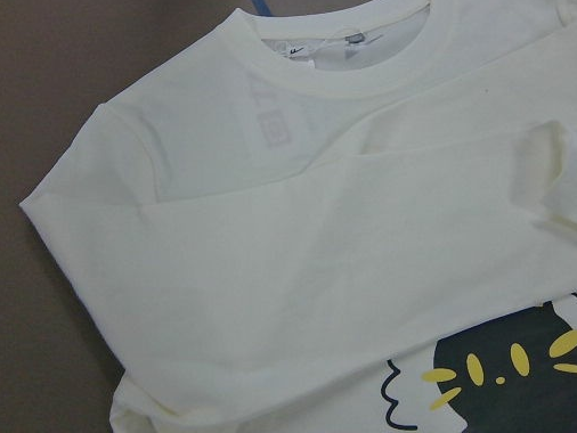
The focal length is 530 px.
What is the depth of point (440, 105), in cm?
42.8
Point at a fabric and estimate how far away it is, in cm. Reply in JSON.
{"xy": [324, 194], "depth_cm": 38.0}
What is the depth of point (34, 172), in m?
0.380
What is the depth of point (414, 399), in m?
0.328
